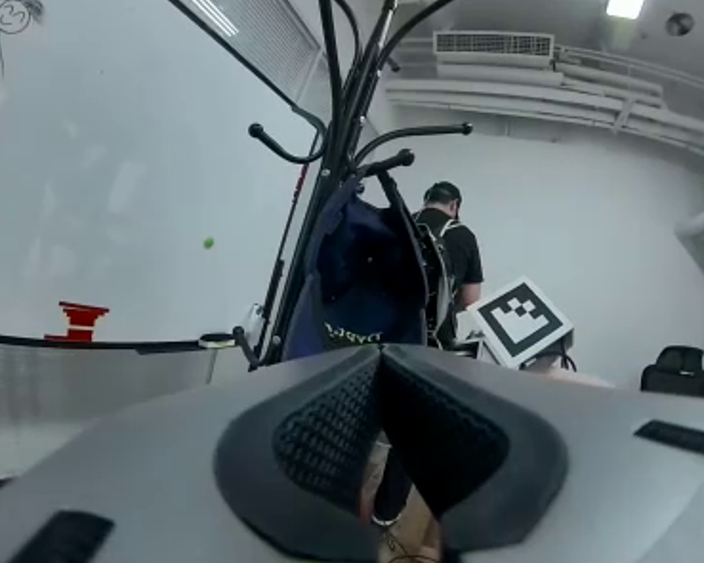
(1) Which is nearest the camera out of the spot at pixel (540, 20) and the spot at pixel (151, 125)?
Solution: the spot at pixel (151, 125)
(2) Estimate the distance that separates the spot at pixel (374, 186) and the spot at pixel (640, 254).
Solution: 2.30m
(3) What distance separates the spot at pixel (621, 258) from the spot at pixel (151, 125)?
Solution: 2.75m
